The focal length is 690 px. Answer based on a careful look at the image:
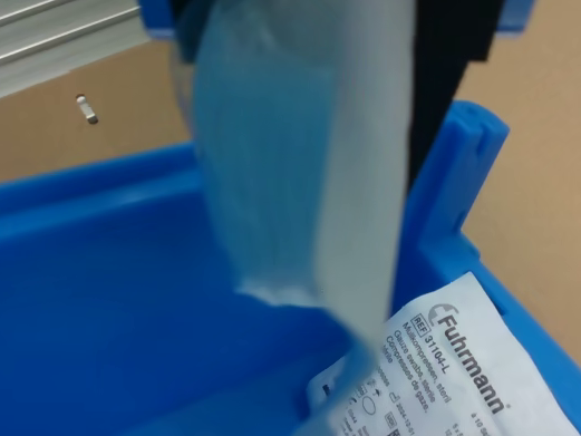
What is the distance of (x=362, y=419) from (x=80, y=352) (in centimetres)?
9.8

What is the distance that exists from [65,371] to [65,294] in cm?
4.1

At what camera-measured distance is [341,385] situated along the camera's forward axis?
24.6 cm

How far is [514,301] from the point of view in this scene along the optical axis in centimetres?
24.3

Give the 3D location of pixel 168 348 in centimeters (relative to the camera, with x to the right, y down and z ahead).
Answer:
(-4.1, 4.4, 23.3)

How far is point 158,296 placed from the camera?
206 mm

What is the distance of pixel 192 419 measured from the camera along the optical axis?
0.271 metres

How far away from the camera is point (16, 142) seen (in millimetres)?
388

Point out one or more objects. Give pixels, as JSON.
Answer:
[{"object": "white packet", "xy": [300, 133]}]

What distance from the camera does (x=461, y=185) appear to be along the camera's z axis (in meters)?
0.242

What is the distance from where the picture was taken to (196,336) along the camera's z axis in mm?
236

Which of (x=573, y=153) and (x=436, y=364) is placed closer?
(x=436, y=364)

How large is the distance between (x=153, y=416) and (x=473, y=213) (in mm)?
180

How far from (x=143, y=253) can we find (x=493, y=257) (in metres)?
0.193

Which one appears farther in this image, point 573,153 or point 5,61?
point 5,61

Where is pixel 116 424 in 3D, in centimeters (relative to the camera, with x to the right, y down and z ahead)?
(-6.5, 7.7, 25.8)

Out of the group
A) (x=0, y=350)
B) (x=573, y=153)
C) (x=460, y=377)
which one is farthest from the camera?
(x=573, y=153)

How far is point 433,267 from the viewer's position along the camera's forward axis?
254 mm
